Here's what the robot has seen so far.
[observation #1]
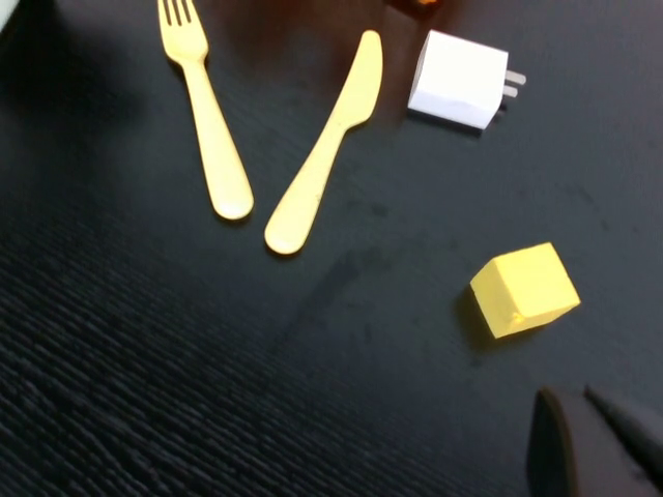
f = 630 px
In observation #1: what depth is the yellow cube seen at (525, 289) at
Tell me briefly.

I'd say 324 millimetres.

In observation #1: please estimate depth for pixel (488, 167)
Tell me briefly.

That's 396 millimetres.

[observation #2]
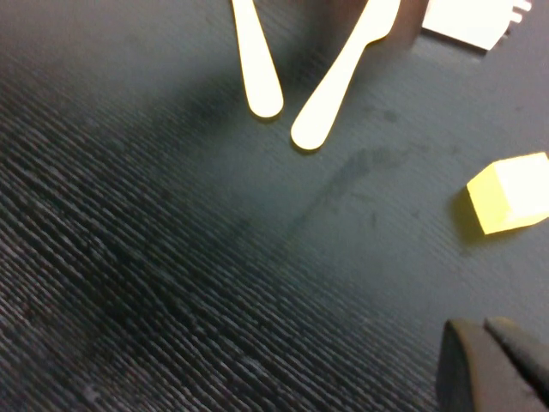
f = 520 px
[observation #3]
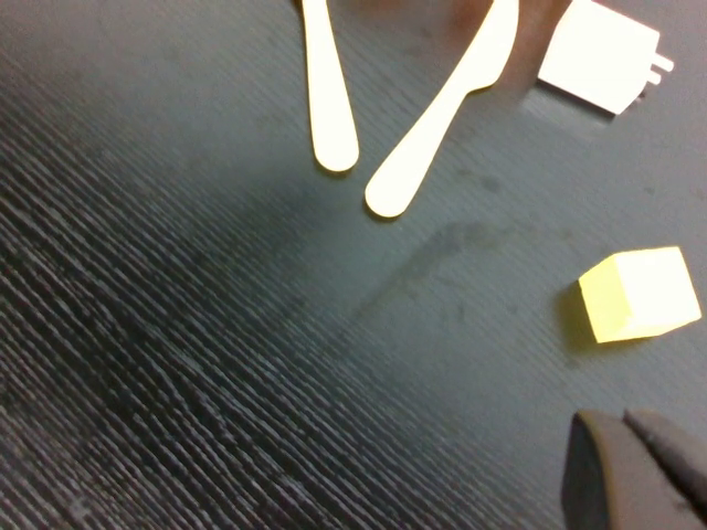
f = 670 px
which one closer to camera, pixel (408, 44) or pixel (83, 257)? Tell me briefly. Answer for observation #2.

It looks like pixel (83, 257) is nearer.

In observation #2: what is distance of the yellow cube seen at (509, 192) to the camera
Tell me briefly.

I'd say 304 millimetres.

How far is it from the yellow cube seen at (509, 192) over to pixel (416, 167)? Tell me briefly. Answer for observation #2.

I'd say 61 millimetres.

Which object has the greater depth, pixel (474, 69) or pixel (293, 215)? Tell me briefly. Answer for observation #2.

I'd go with pixel (474, 69).

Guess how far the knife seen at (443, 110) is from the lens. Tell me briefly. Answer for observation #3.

370 millimetres.

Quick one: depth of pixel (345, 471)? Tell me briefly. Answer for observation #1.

307 millimetres, roughly.

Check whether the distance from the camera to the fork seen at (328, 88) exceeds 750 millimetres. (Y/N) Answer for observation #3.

N

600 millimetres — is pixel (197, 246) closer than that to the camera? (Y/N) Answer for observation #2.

Y

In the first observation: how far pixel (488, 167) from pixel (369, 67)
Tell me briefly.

About 100 millimetres.

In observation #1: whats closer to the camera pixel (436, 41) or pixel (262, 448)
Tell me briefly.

Pixel (262, 448), I think.

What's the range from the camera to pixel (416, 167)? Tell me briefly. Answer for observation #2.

The depth is 343 millimetres.

